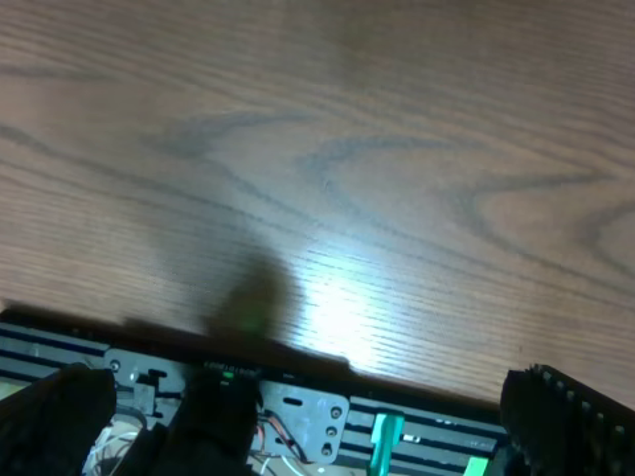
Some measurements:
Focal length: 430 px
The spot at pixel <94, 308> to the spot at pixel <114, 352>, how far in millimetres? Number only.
47
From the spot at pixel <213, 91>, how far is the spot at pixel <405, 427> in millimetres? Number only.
301
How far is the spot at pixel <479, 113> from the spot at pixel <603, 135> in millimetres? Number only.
87
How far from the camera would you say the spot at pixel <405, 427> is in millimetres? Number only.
351
